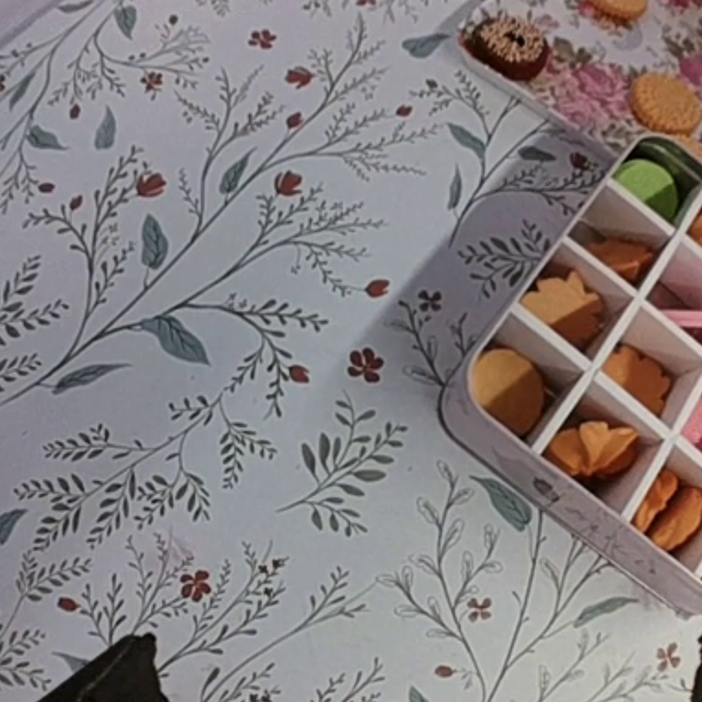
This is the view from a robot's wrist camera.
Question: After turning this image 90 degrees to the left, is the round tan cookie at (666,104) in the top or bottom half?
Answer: Top

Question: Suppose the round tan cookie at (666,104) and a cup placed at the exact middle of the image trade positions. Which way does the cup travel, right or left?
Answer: Right

